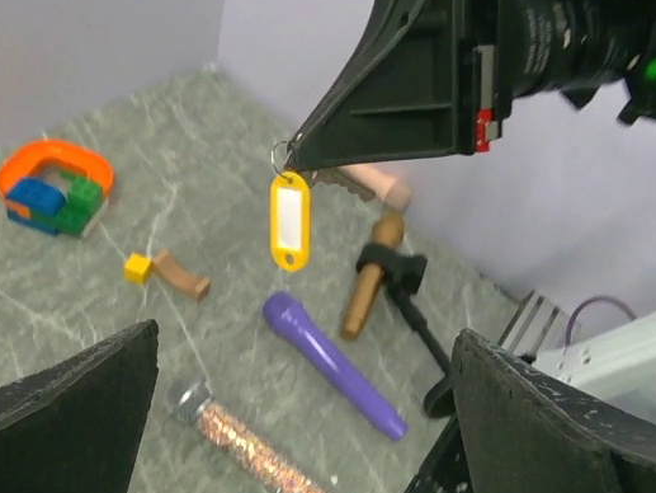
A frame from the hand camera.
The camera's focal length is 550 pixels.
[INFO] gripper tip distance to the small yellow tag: 5.0 inches.
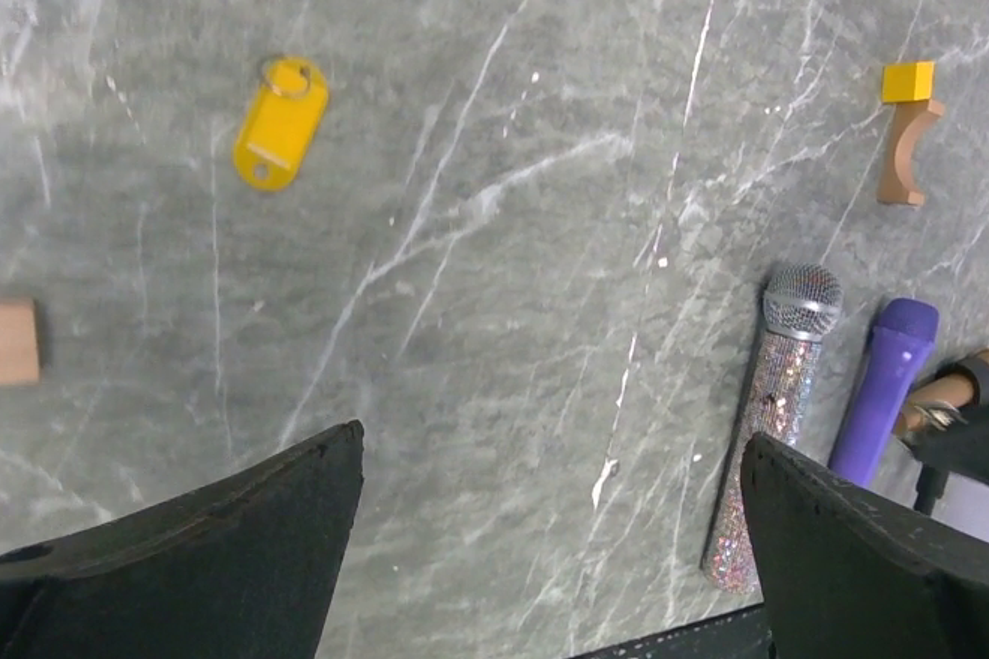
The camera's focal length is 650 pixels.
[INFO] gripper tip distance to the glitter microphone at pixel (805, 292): 11.9 inches.
